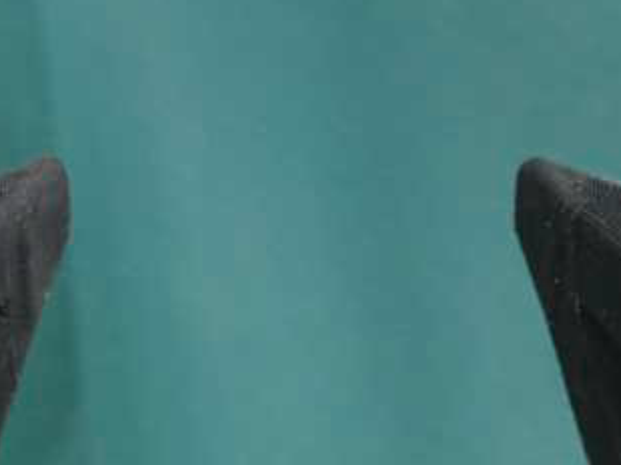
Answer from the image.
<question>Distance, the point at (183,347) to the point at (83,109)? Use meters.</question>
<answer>0.049</answer>
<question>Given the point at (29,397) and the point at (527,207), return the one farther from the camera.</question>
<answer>point at (29,397)</answer>
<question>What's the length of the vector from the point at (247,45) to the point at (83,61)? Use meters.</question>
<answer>0.032</answer>
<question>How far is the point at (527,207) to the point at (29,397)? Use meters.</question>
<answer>0.121</answer>
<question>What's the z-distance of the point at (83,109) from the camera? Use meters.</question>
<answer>0.241</answer>
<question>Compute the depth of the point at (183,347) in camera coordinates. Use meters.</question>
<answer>0.243</answer>
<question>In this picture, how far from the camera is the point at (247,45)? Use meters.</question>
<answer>0.240</answer>
